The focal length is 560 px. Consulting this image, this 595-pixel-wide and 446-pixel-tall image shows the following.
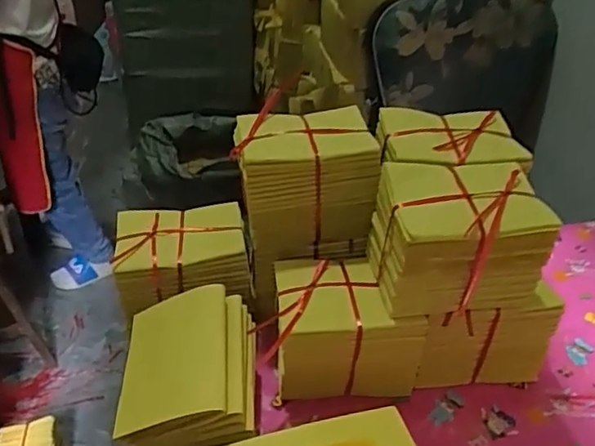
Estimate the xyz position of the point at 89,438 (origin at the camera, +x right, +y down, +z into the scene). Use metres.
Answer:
(-0.535, 0.554, 1.446)

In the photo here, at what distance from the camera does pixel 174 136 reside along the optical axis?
2202 millimetres

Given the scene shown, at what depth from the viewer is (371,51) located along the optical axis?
1.294 metres

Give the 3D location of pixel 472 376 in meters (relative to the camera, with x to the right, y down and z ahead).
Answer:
(0.215, 0.189, 0.689)

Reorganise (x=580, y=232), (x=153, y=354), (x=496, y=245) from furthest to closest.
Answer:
(x=580, y=232) > (x=153, y=354) > (x=496, y=245)

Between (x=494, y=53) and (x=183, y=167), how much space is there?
1154mm

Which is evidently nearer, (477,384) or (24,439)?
(477,384)

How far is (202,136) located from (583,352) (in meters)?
1.684

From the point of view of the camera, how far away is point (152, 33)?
232.4 cm

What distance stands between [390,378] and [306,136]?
0.300m

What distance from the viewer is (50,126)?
157.8cm

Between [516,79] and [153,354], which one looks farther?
[516,79]

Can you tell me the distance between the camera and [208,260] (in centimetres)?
68.6

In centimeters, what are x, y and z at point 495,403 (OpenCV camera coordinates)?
(24.0, 21.8, 67.9)

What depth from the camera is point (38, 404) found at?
60.13 inches

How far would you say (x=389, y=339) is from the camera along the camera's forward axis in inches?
24.23

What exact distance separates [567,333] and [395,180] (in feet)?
1.218

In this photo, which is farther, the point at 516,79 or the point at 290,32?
the point at 290,32

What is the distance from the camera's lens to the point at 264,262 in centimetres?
73.6

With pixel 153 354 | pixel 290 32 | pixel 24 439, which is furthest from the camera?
pixel 290 32

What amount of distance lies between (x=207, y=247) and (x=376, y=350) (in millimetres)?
244

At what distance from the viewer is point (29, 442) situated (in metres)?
1.242

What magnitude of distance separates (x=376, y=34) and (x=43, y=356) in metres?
1.260
